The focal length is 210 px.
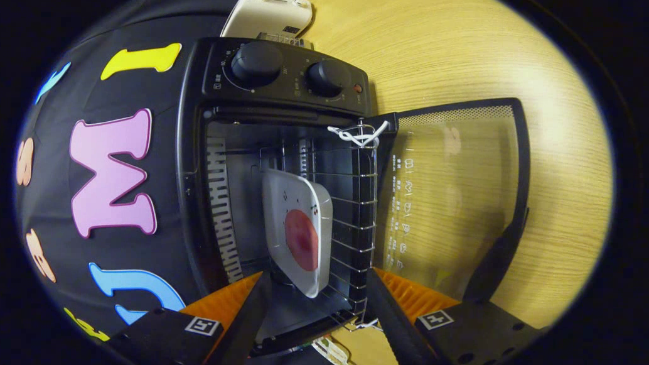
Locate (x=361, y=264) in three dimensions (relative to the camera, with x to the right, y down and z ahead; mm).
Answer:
(39, 95, 193)

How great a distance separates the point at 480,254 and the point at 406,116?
15.7 centimetres

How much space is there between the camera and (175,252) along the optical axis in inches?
16.66

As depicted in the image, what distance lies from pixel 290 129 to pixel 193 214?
4.66 inches

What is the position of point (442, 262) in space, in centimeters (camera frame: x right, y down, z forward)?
(12.1, 9.2, 17.0)

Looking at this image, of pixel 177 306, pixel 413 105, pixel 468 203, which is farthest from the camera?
pixel 177 306

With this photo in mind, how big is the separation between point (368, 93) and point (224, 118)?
147mm

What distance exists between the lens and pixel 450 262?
0.532ft

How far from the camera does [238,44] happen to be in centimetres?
11.1

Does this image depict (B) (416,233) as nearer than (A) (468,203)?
No

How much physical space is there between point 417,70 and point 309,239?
23.7cm

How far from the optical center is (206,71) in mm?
102

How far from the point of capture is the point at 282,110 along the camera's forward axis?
14.6 centimetres

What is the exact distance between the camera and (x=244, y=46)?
105 millimetres

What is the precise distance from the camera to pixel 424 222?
0.187 metres

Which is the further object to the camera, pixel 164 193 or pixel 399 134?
pixel 164 193

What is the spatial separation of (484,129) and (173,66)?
0.765m

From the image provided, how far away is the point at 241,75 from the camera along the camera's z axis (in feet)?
0.368

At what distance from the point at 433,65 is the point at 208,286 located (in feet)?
0.985

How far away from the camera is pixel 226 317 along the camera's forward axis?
0.072 meters

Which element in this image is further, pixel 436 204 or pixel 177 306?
pixel 177 306

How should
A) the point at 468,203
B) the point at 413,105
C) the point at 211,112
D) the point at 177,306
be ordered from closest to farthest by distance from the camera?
the point at 211,112 < the point at 468,203 < the point at 413,105 < the point at 177,306

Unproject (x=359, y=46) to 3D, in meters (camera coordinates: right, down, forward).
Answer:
(0.048, -0.210, 0.215)
